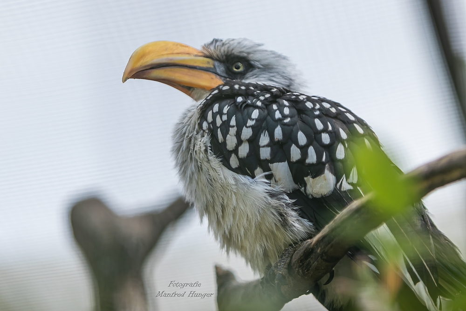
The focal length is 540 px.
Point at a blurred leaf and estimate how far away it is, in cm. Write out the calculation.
Position in the image: (382, 179)
Endpoints: (357, 143), (403, 207)
Size in the image = √((403 - 357)² + (207 - 143)²) = 79 px
Actual size ≈ 5.0 cm
Depth = focal length · actual size / size in the image = 540 · 5.0 / 79 = 34.2 cm
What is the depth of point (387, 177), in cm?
34.5
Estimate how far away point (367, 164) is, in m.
0.339
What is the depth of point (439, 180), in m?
0.393
